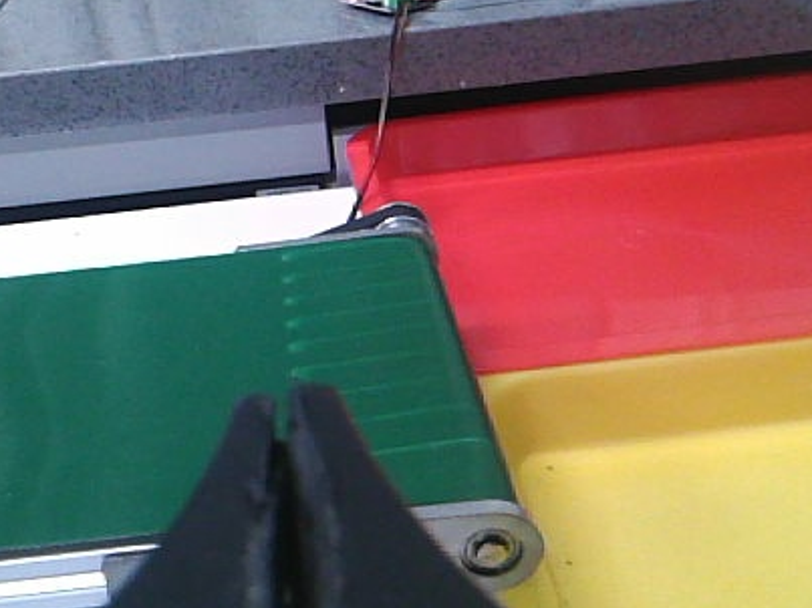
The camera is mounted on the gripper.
side-to-side offset of the yellow tray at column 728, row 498 from fingertips
Answer in millimeters. Number only. Positive means right.
=> +150
How much more forward travel do the fingers need to be level with the yellow tray (millimeters)? Number only.
=> 187
I'm the arm. In my wrist camera, how far is the yellow tray above or below where I'm pointing (millimeters)? Number only. Count up as positive.
=> -145
